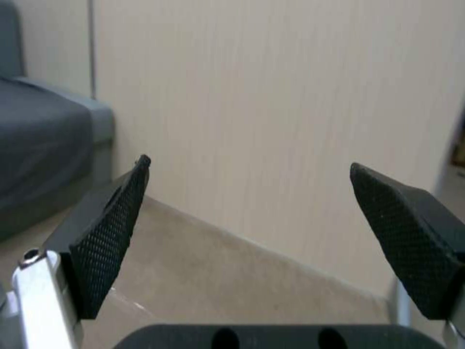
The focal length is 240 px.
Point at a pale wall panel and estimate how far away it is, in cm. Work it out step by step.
Position in the image: (271, 121)
Opposite edges: (118, 148), (448, 148)
Span in the image = 448 - 118 = 330 px
True span: about 121.9 cm
Depth = focal length * true span / span in the image = 240 * 121.9 / 330 = 88.7 cm
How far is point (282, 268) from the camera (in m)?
0.878
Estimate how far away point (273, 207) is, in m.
0.905
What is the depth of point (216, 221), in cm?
100.1
